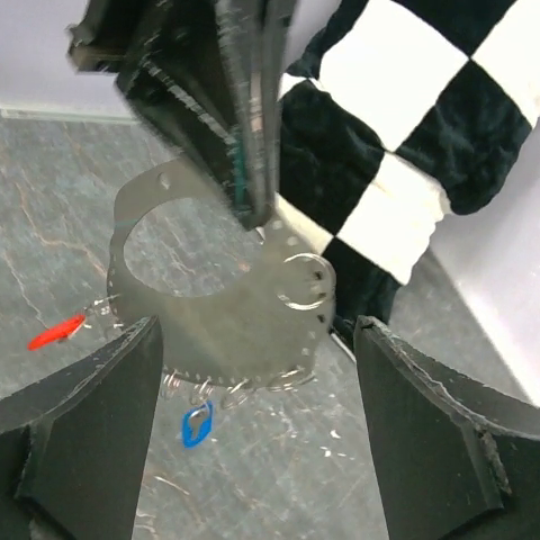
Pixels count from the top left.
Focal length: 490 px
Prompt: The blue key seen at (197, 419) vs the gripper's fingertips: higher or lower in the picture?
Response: lower

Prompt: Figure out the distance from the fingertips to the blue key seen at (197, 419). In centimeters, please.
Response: 36.2

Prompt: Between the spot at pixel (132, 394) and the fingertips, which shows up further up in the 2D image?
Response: the fingertips

